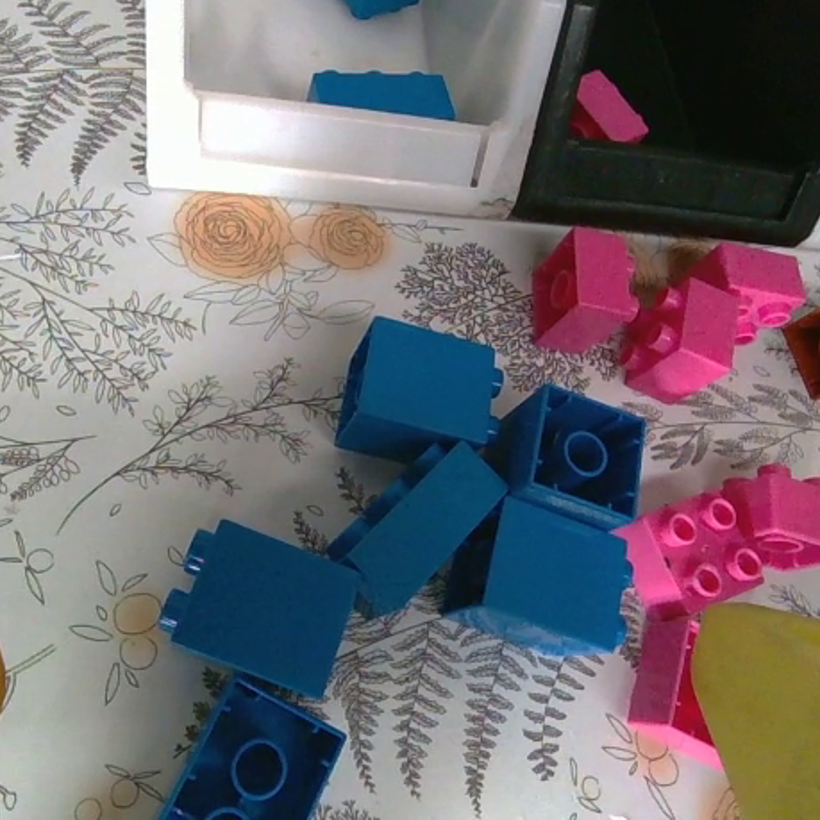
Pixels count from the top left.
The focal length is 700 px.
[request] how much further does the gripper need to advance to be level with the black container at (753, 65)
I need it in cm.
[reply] 23.7 centimetres
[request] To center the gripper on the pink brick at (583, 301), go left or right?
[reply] right
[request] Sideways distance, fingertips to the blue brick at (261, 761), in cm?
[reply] 1.9 centimetres to the left
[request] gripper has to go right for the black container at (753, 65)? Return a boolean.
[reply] true
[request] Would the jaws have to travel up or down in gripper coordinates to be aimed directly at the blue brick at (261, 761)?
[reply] down
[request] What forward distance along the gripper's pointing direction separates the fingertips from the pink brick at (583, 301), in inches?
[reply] 5.7 inches
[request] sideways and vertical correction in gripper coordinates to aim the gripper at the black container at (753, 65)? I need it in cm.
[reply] 16.6 centimetres to the right / 6.9 centimetres up
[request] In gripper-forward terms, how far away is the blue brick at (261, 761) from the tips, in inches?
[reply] 1.6 inches
